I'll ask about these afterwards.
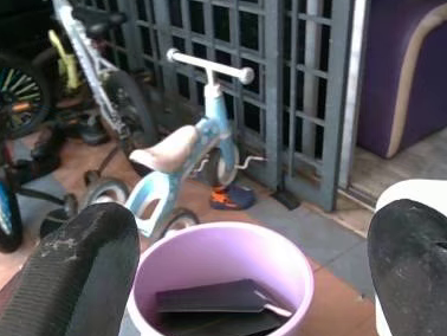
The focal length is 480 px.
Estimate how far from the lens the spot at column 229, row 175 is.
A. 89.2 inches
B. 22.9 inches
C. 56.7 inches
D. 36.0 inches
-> C. 56.7 inches
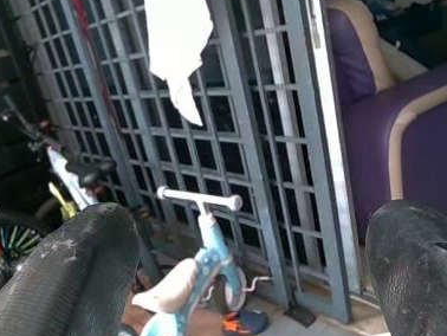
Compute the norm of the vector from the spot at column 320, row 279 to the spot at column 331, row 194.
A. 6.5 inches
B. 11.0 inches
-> B. 11.0 inches
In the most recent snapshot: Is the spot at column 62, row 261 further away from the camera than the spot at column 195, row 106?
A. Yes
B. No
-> B. No
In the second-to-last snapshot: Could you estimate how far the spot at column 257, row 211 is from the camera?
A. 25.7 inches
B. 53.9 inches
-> B. 53.9 inches
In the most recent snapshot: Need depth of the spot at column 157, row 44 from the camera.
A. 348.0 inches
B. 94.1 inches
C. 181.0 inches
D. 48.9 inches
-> D. 48.9 inches
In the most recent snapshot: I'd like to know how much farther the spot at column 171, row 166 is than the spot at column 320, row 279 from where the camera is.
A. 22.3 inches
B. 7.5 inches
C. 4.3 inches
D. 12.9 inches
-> D. 12.9 inches
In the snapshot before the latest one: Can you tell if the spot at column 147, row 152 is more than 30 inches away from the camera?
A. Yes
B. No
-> A. Yes
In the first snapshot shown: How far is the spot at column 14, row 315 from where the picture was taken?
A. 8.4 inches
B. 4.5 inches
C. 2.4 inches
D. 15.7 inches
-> C. 2.4 inches
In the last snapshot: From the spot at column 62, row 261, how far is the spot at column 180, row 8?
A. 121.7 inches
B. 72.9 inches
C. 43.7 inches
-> C. 43.7 inches
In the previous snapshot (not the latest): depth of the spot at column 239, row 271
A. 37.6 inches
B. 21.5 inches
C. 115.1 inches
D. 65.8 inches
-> A. 37.6 inches
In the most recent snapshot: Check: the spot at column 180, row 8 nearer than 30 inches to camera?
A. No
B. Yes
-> A. No
